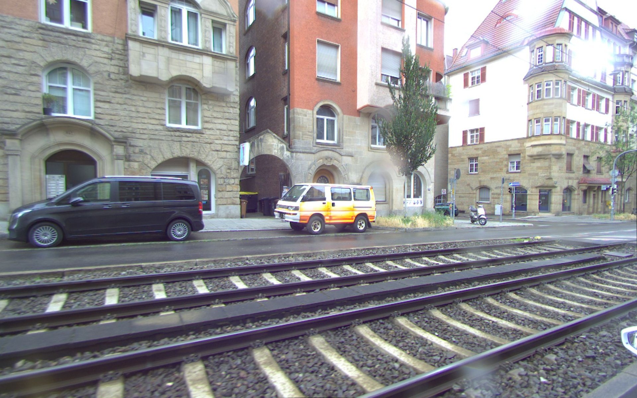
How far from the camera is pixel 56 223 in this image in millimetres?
8657

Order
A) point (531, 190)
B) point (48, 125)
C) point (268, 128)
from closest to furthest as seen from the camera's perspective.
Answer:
point (48, 125), point (268, 128), point (531, 190)

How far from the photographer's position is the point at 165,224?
9898 millimetres

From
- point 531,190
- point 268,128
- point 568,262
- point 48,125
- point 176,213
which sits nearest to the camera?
point 568,262

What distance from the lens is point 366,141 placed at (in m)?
19.7

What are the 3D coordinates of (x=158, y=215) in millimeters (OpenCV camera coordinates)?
(-4850, 404, 9746)

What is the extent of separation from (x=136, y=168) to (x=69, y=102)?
3.27 m

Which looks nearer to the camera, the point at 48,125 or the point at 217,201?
the point at 48,125

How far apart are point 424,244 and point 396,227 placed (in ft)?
16.5

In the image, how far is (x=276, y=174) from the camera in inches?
760

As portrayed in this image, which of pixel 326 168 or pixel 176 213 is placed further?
pixel 326 168

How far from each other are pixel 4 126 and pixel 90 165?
2.75m

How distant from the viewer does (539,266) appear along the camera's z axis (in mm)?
7646

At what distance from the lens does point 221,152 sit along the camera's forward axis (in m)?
15.3

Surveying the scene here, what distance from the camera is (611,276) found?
7204 mm

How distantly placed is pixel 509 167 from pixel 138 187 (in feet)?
117

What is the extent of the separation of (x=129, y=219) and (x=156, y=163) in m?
5.63

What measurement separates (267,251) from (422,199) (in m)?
17.2

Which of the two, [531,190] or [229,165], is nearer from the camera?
[229,165]

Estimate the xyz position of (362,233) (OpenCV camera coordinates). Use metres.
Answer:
(1.73, 1.29, 13.75)

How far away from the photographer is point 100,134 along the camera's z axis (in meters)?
12.9

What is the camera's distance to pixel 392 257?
8.47 metres

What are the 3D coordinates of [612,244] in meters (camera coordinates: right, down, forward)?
(10.69, 1.50, 11.97)
